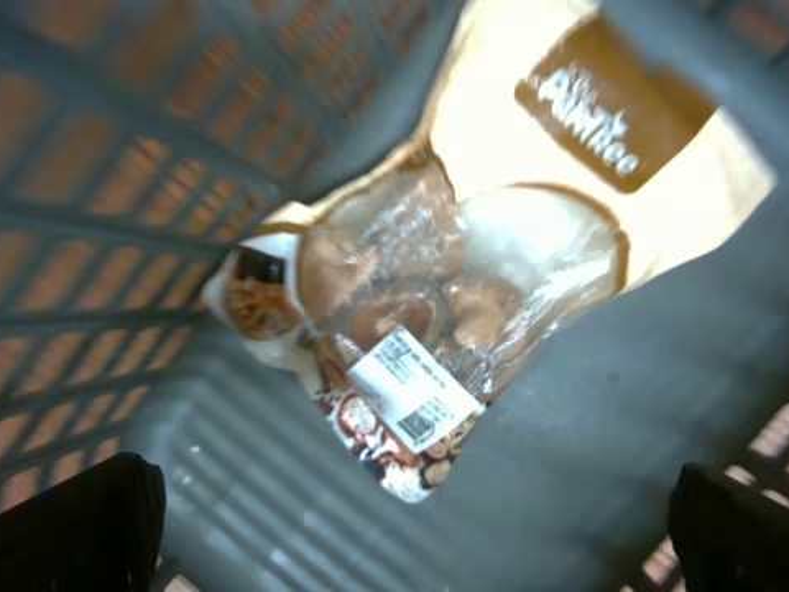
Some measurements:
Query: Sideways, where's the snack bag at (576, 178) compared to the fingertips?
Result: right 7.1 centimetres
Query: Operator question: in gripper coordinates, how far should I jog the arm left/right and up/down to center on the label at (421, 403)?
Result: right 0.5 centimetres, down 6.9 centimetres
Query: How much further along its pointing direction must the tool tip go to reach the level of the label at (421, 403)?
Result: 11.4 centimetres
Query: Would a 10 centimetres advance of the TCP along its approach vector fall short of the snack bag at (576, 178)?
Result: yes
